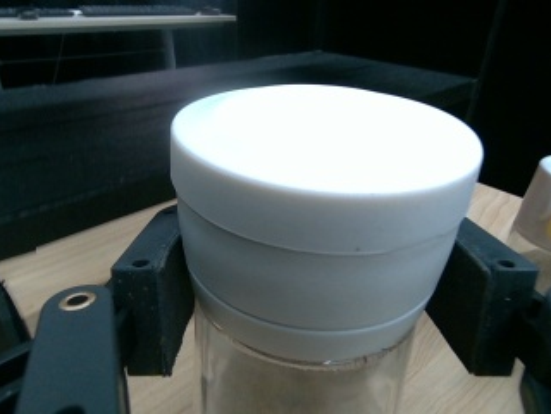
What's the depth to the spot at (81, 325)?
60 mm
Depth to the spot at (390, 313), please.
65 mm
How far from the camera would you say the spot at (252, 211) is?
56 mm
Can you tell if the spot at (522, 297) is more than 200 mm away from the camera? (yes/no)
no
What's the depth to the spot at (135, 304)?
70 mm
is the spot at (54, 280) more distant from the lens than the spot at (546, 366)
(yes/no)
yes
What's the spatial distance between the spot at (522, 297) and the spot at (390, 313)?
26 mm
